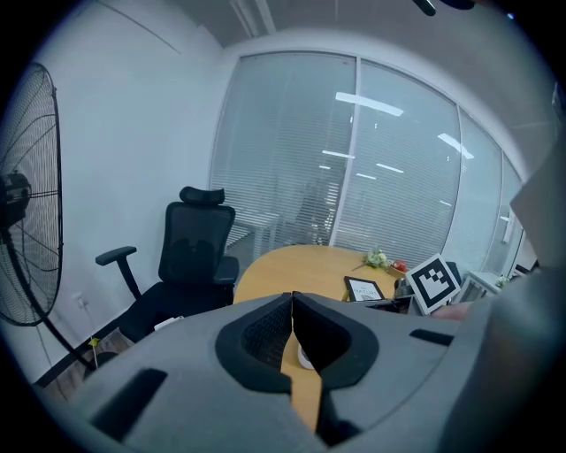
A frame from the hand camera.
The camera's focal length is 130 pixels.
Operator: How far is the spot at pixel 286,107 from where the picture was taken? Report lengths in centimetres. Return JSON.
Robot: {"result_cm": 78.1}
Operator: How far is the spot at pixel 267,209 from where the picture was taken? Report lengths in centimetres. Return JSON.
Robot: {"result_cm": 97.2}
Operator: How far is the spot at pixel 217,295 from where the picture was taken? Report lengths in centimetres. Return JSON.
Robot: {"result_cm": 68.1}
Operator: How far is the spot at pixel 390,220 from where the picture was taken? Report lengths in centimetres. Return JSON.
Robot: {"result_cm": 81.3}
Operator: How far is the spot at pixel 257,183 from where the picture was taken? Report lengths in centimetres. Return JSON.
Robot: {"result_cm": 94.0}
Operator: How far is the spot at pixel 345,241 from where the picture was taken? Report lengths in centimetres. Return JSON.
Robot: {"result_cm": 90.3}
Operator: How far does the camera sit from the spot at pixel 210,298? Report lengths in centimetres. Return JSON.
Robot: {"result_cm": 64.1}
